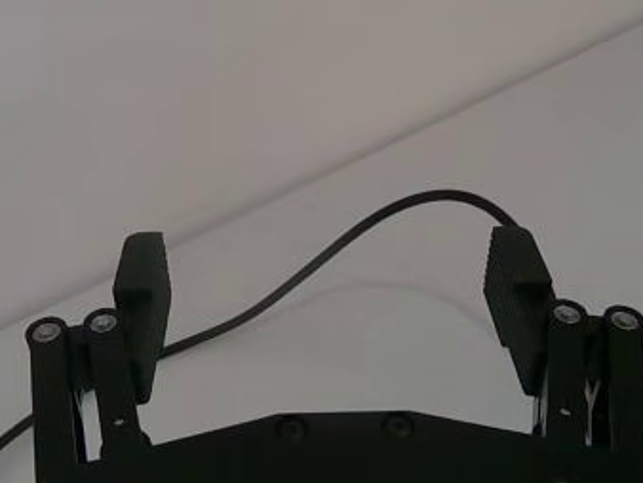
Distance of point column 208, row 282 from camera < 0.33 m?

Nope.

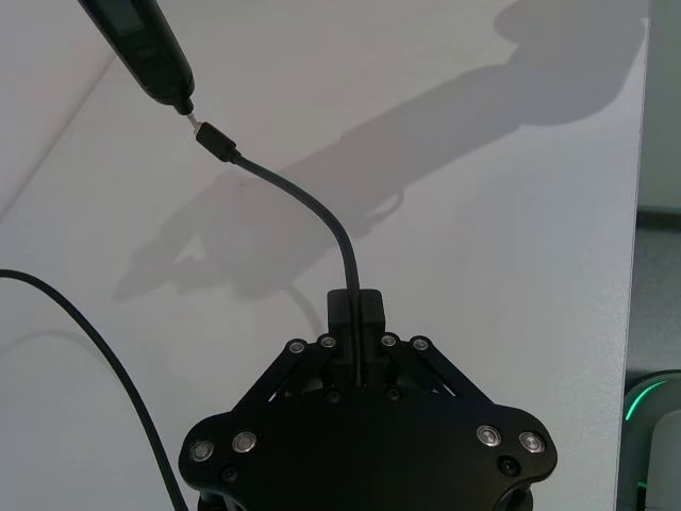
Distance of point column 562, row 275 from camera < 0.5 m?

Yep.

